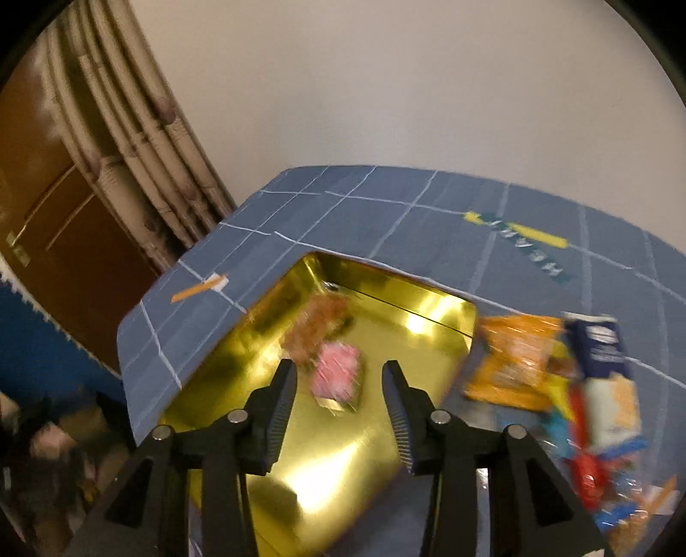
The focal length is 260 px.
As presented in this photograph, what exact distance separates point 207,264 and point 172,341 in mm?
166

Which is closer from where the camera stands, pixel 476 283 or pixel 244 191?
pixel 476 283

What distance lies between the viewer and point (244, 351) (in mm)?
242

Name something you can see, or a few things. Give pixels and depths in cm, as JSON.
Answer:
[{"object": "pink block", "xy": [337, 377], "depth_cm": 19.2}, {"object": "tray", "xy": [343, 463], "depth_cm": 16.9}]

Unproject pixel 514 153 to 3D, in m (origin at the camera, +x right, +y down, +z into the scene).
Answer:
(0.258, -0.209, 0.279)

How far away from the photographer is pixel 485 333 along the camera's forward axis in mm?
186

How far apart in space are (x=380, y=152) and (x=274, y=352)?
407 mm

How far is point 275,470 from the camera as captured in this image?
0.177 metres

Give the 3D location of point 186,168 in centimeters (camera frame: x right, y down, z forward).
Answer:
(-60.7, -51.1, 83.9)

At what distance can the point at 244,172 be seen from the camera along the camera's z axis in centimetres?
79.9

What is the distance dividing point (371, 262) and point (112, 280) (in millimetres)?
1031

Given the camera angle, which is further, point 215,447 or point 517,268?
point 517,268

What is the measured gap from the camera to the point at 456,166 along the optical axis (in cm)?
36.6

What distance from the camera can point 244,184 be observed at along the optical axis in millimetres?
859

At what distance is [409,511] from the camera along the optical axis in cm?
13.0

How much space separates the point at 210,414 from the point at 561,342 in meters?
0.322

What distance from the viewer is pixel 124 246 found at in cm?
75.6

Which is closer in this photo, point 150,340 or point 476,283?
point 476,283
